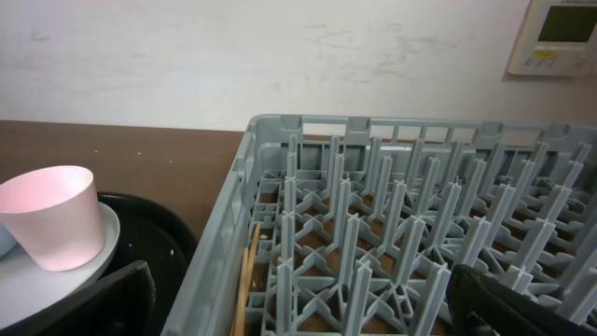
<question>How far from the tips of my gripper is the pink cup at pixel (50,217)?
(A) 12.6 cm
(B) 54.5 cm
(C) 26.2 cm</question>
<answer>C</answer>
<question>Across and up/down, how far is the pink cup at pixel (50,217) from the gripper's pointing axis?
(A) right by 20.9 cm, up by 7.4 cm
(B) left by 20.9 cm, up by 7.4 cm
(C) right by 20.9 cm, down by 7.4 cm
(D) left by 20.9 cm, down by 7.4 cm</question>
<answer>D</answer>
